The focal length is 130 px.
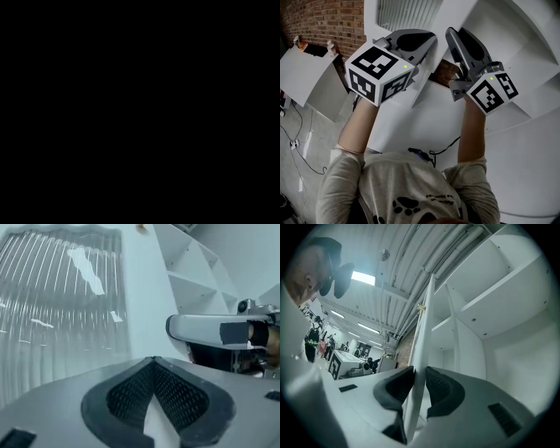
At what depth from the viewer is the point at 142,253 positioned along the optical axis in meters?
0.14

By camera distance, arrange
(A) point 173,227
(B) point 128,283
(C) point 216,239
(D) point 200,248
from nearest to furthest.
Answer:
(B) point 128,283 < (A) point 173,227 < (D) point 200,248 < (C) point 216,239

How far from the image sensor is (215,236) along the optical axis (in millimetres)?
826

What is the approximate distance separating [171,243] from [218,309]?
38.4cm

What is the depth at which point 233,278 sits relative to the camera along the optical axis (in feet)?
2.63

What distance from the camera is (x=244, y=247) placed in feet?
2.13

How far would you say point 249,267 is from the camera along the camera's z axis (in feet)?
2.20

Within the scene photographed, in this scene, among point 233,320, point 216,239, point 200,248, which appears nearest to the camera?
point 233,320

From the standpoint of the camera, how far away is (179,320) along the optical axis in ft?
0.38

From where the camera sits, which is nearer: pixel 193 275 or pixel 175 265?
pixel 193 275

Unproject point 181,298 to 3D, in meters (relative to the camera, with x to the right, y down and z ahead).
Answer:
(0.159, -0.139, 0.452)

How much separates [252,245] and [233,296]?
630 millimetres

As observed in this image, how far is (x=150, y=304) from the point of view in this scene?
0.14 meters

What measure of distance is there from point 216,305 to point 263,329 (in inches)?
15.98

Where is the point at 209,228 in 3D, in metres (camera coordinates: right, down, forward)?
(0.706, -1.031, 0.848)

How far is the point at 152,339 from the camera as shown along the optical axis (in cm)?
13.6

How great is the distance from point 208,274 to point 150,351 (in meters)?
0.50

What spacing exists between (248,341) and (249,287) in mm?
1010

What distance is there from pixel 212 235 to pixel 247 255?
43.4 cm

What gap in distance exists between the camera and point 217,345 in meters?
0.11

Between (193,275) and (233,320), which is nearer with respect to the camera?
(233,320)

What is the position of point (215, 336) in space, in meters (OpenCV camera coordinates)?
(0.067, 0.004, 0.104)

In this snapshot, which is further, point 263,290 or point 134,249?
point 263,290
